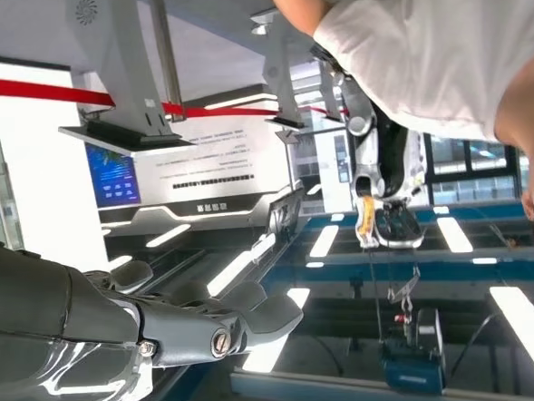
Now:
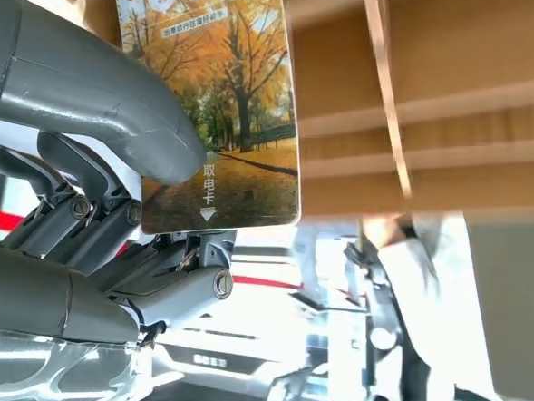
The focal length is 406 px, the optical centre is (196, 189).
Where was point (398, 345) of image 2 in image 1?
[373, 128]
